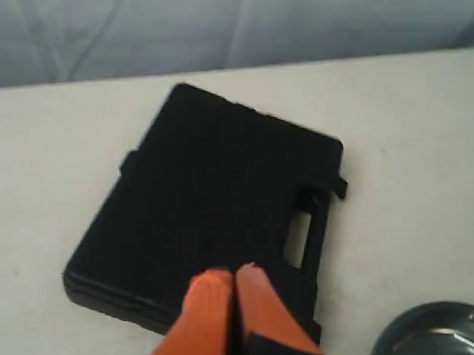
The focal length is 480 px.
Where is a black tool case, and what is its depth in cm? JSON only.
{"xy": [216, 180], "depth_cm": 51.6}
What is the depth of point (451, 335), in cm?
49.6
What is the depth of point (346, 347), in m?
0.47
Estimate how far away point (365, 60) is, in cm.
78.5
